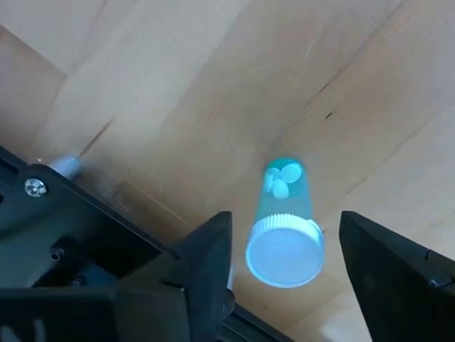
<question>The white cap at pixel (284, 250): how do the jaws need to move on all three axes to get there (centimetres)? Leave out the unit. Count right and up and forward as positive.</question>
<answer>-0.1, -0.3, -0.9</answer>
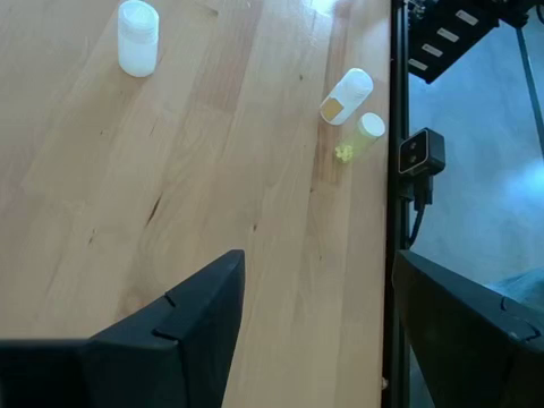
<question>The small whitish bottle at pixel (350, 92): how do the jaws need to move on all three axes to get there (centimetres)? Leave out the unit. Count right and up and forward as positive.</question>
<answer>+5.7, +3.8, +30.1</answer>
